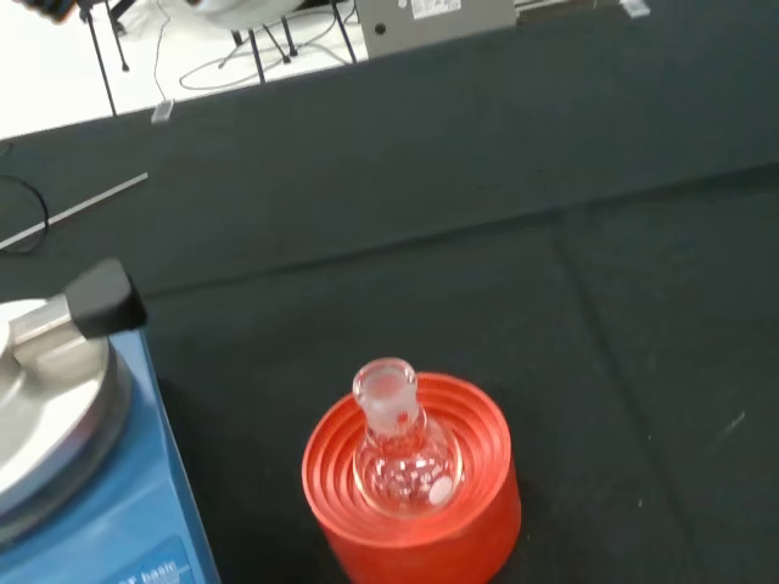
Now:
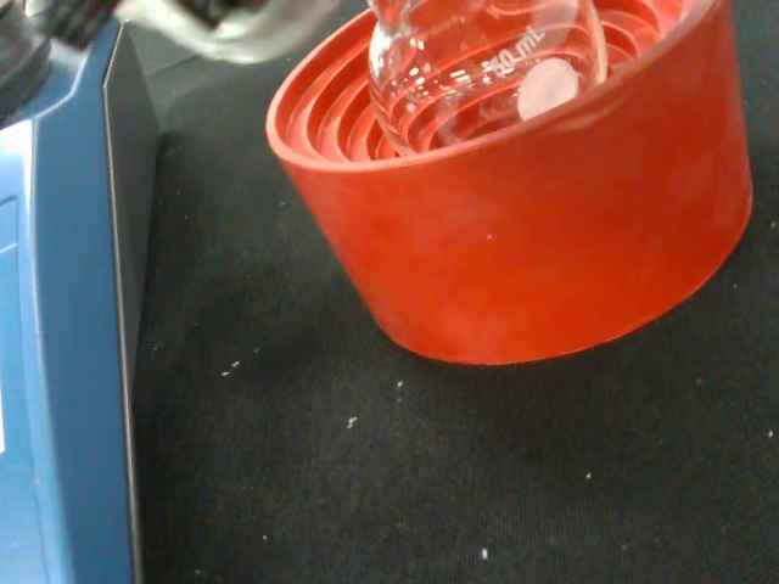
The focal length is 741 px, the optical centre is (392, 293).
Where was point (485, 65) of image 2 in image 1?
[413, 478]
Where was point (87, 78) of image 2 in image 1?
[161, 405]
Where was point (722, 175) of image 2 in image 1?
[507, 527]
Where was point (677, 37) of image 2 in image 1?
[492, 497]
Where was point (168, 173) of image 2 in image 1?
[171, 418]
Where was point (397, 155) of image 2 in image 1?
[362, 494]
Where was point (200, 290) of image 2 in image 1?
[227, 533]
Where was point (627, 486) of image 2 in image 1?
out of view
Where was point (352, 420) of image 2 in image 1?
out of view
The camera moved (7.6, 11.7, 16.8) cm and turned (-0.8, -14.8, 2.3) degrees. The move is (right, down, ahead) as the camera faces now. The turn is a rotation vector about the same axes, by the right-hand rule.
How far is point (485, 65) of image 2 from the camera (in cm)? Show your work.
Same point in image 1: (413, 478)
Lens distortion: small
Without the rotation = (413, 478) rotated by (0.8, 14.8, -2.3) degrees = (618, 470)
Disparity in y = 470 − 65 = 405 px
Pixels from centre = 470 − 293 = 177 px
Depth = (focal length × move down − pixels from centre × move ahead) / disparity = (741 × 11.7 − 177 × 16.8) / 405 = (8669.7 − 2973.6) / 405 = 5696.1 / 405 = 14.1 cm
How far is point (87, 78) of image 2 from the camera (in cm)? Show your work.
Same point in image 1: (161, 405)
Lens distortion: small
Without the rotation = (161, 405) rotated by (0.8, 14.8, -2.3) degrees = (364, 395)
Disparity in y = 395 − 78 = 317 px
Pixels from centre = 395 − 293 = 102 px
Depth = (focal length × move down − pixels from centre × move ahead) / disparity = (741 × 11.7 − 102 × 16.8) / 317 = (8669.7 − 1713.6) / 317 = 6956.1 / 317 = 21.9 cm
